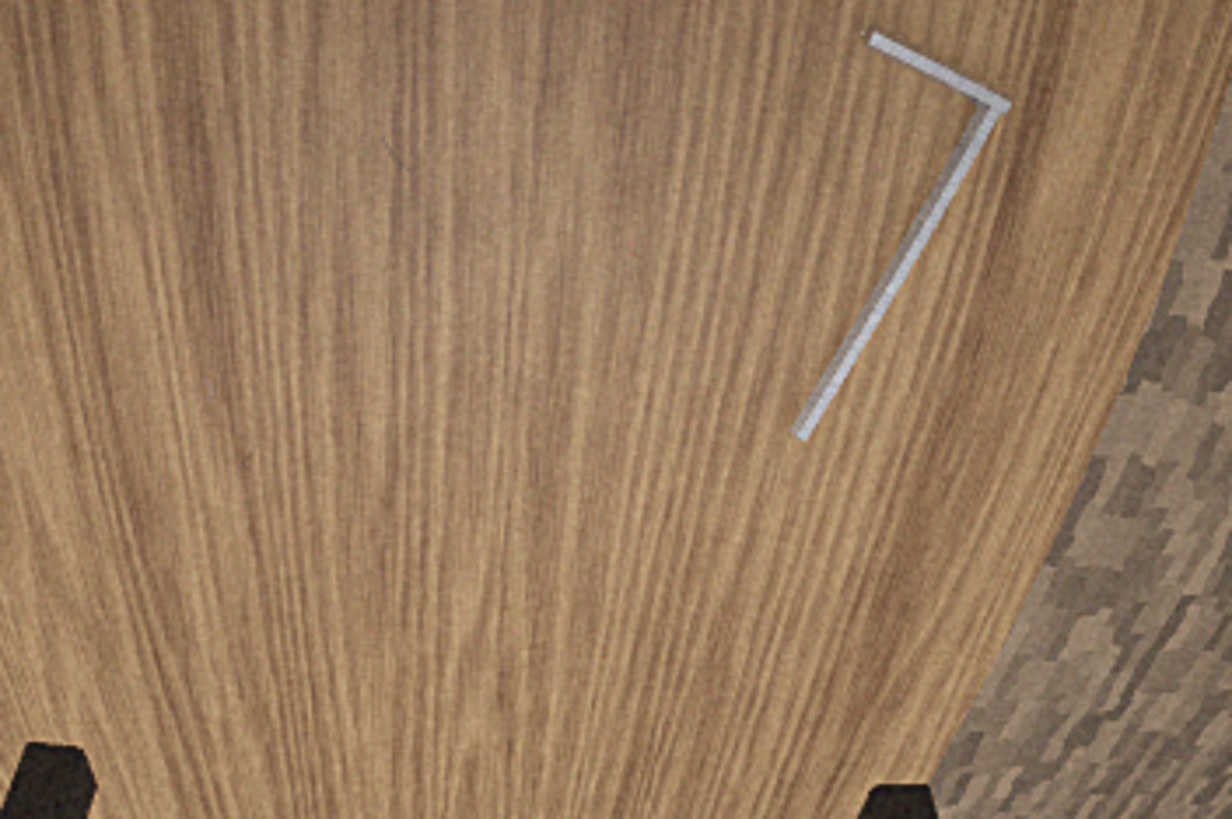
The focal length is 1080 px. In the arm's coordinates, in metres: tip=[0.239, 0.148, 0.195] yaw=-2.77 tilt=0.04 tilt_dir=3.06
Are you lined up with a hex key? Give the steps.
Hex key: pixel (929, 211)
Where the gripper would land: (480, 297)
Offset right in the image: about 0.081 m
Offset up in the image: about 0.025 m
Image right, in the arm's axes = (cos(yaw), sin(yaw)) = (cos(-2.77), sin(-2.77)) = (-0.932, -0.363)
Image up, in the arm's axes = (-sin(yaw), cos(yaw)) = (0.363, -0.932)
Move = offset right * image right + offset up * image up = 0.081 * (-0.932, -0.363) + 0.025 * (0.363, -0.932) = (-0.066, -0.053) m
Target = tip + move = (0.239, 0.148) + (-0.066, -0.053) = (0.173, 0.095) m
Length of the move = sqrt((-0.066)^2 + (-0.053)^2) = 0.085 m
Lined up (within 0.02 m)? 0.085 >= 0.02, so no
